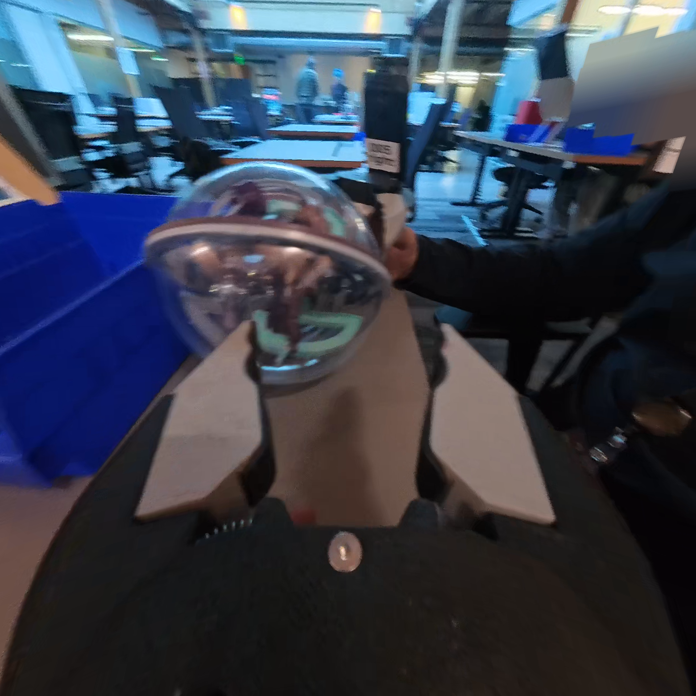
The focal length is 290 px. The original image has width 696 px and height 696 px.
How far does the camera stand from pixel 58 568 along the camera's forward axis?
0.167ft

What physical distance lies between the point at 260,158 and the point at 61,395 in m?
1.741

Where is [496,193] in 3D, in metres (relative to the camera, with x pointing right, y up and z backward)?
(2.004, 2.083, -3.933)

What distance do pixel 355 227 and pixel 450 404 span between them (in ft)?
0.396

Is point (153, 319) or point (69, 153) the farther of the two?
point (69, 153)

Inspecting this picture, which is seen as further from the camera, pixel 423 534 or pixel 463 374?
pixel 463 374

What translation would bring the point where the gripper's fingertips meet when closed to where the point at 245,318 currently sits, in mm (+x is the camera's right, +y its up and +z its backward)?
(-54, 1, -1)

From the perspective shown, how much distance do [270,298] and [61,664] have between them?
12.8 centimetres

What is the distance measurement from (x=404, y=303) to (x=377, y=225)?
13.8cm

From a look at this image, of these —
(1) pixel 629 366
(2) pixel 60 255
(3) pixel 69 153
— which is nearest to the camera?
(1) pixel 629 366

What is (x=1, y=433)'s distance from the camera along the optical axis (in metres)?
0.150

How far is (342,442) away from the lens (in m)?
0.210

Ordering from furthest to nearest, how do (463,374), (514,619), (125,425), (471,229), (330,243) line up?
(471,229) > (125,425) > (330,243) > (463,374) > (514,619)

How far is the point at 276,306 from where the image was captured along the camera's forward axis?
0.151 m

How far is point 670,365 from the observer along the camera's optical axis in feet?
0.770

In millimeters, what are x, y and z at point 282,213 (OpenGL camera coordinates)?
(-35, 72, -156)

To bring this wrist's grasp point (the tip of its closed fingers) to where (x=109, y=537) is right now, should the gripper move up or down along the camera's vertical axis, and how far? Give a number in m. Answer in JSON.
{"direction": "down", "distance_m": 0.051}

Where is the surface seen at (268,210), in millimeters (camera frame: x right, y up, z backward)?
(-42, 73, -156)

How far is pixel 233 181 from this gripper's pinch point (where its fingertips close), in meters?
0.099

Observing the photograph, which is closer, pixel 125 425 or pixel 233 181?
pixel 233 181

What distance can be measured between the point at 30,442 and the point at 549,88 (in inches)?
110.47

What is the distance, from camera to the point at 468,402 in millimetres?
85

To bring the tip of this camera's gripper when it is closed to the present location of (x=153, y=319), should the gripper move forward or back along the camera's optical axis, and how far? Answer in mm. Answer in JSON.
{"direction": "forward", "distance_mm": 68}

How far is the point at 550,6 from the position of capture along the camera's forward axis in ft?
13.645

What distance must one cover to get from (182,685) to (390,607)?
2.9 cm

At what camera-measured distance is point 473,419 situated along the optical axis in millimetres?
80

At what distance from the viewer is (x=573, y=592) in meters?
0.048
